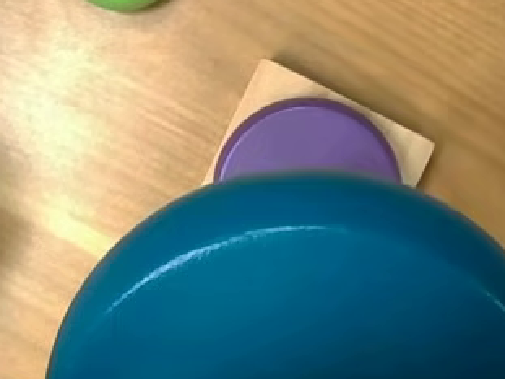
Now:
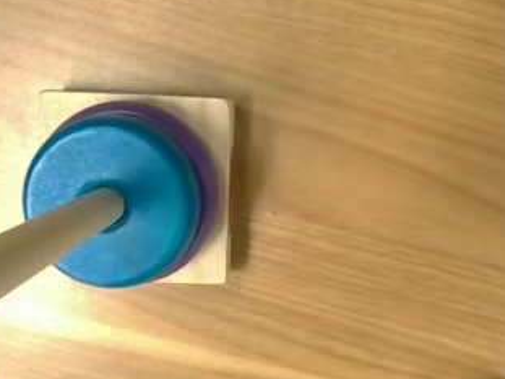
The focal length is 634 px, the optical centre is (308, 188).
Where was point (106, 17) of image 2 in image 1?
[383, 30]
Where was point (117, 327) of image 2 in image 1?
hidden
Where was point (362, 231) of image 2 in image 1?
out of view
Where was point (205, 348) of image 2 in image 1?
hidden
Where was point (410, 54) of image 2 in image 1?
out of view
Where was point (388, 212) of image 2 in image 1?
out of view
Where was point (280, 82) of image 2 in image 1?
out of view
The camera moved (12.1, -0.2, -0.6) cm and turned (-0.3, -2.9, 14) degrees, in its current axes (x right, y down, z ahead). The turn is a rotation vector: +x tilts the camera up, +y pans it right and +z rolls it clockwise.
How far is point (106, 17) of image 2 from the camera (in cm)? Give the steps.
Same point in image 1: (383, 30)
Lens distortion: small
Corrected for the turn = (383, 30) rotated by (0.3, 2.9, -14) degrees = (374, 8)
Parallax in x = 374 − 106 = 268 px
Pixels from centre = 374 − 308 = 66 px
Depth = (focal length × move right − pixels from centre × move ahead) / parallax = (634 × 12.1 − 66 × (-0.6)) / 268 = (7671.4 − (-39.6)) / 268 = 7711 / 268 = 28.8 cm
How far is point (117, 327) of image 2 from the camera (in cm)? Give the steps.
Same point in image 1: hidden, so can't triangulate
Depth by eye ≈ 31.0 cm
